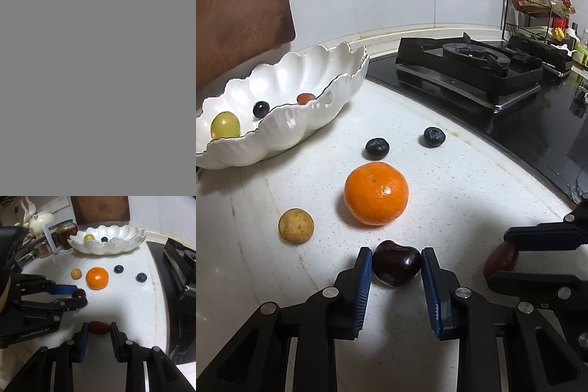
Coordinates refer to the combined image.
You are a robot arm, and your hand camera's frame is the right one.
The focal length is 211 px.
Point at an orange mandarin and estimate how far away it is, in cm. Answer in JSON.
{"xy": [376, 193], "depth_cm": 13.3}
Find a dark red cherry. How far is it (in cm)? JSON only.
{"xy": [397, 265], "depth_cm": 11.4}
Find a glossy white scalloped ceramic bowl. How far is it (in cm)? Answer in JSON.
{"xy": [302, 128], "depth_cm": 17.6}
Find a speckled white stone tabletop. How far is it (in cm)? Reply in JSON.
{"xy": [467, 186], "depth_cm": 17.3}
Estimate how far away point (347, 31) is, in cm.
34.6
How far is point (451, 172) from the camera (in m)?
0.183
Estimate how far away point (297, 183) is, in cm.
18.5
